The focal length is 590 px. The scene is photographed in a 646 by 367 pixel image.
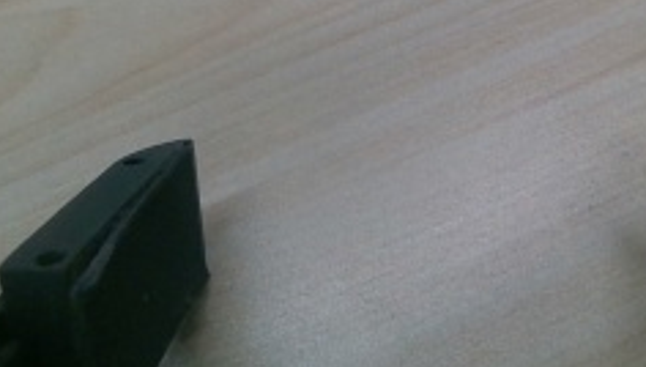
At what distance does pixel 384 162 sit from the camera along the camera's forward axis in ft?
0.372

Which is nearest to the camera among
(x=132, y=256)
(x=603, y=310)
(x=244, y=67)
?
(x=132, y=256)

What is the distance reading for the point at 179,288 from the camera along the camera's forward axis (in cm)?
8.6

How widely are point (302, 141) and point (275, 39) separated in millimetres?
26

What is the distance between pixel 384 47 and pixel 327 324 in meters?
0.058

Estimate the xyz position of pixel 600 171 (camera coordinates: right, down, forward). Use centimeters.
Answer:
(5.3, -0.2, 11.0)

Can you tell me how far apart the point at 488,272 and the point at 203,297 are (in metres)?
0.050

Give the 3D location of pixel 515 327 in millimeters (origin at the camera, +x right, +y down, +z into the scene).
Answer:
(33, 24, 100)

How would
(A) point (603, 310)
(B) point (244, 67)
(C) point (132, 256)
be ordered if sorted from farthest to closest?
(B) point (244, 67) > (A) point (603, 310) > (C) point (132, 256)

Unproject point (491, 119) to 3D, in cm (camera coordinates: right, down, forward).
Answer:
(3.4, -1.3, 11.6)

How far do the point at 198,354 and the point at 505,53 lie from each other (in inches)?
3.29

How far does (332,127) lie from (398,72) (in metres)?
0.019

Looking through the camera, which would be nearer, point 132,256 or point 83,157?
point 132,256

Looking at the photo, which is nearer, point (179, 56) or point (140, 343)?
point (140, 343)

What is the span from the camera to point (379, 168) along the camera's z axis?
11.3 centimetres

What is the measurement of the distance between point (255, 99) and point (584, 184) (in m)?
0.066

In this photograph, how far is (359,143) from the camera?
0.378ft

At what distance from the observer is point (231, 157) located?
116mm

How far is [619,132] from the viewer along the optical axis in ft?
0.370

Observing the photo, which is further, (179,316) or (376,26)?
(376,26)

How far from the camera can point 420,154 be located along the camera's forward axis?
11.3cm

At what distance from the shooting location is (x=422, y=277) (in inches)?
4.10

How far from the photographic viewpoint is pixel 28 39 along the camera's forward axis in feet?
0.428
